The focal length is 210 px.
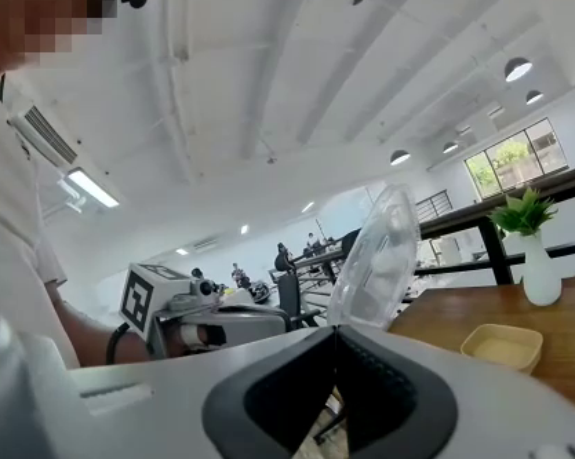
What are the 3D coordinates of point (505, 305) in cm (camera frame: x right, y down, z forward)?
(61.5, 23.3, 38.0)

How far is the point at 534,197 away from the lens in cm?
27.3

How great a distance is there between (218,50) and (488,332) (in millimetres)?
3428

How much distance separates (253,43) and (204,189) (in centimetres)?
321.6

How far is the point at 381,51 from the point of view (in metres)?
2.781

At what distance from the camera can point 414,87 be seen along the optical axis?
3.708 metres

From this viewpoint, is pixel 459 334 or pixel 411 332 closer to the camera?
pixel 459 334

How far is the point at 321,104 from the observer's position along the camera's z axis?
4020mm

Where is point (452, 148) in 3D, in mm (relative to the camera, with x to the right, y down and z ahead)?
(4883, -2544, 4800)

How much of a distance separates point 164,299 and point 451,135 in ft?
24.728

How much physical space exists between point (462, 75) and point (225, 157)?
235.19 inches

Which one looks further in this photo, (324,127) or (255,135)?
(324,127)

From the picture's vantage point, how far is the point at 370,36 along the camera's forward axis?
7.864 ft

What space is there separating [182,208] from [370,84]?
16.028 ft

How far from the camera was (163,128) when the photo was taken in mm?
3007

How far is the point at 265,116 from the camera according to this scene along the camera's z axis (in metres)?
3.773

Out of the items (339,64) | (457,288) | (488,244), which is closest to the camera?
(488,244)

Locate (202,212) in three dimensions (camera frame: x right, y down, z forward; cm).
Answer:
(-192.9, -36.3, 473.7)

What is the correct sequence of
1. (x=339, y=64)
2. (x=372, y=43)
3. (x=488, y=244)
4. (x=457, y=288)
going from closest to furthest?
1. (x=488, y=244)
2. (x=457, y=288)
3. (x=372, y=43)
4. (x=339, y=64)

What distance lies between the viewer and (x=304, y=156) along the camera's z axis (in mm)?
5217

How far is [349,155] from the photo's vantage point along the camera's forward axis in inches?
213.03

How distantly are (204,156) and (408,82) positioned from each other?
4.679 metres

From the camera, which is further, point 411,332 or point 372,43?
point 372,43
